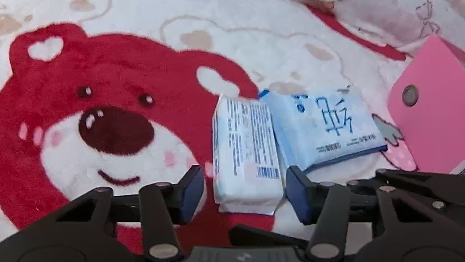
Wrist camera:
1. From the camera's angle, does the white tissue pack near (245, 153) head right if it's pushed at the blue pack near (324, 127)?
yes
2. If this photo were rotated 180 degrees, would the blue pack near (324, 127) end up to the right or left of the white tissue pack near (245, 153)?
left
